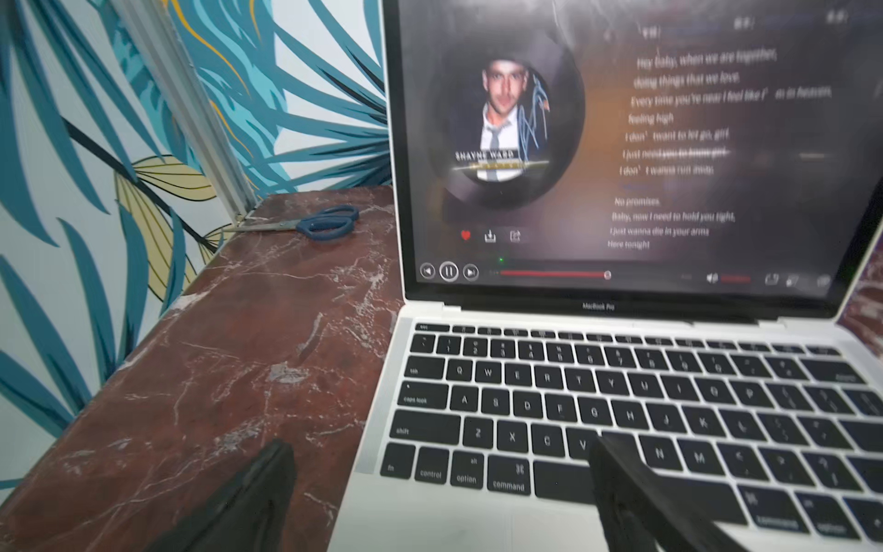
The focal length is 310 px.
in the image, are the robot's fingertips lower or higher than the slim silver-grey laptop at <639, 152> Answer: Lower
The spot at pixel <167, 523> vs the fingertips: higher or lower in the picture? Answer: Lower
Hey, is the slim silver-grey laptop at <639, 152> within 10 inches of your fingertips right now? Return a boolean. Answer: True
